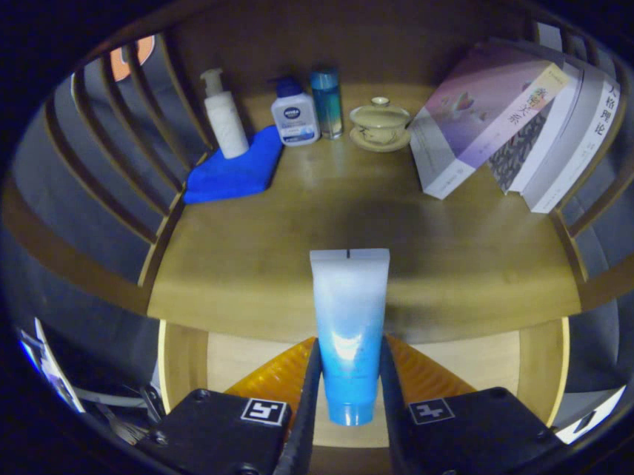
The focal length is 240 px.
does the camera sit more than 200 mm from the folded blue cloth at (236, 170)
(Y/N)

Y.

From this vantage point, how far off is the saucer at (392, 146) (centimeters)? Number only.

29.4

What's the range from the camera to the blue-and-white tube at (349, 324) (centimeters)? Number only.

12.1

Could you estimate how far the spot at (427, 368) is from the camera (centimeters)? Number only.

8.8

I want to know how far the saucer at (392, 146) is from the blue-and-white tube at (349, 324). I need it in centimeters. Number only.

27.6

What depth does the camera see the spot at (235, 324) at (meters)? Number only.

0.213

